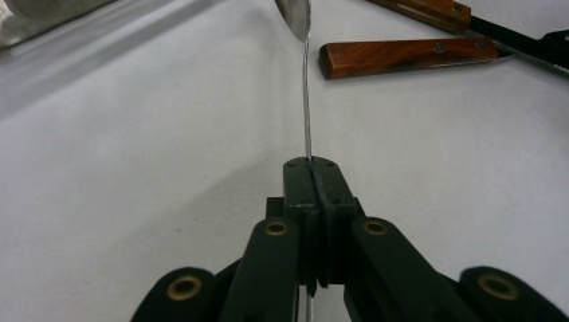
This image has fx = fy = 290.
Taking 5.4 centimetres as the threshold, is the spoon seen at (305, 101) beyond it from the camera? yes
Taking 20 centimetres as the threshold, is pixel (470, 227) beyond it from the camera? no
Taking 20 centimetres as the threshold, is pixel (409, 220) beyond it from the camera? no
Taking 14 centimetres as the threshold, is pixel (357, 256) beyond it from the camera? no
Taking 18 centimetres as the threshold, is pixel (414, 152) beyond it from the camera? no
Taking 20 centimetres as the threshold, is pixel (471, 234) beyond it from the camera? no
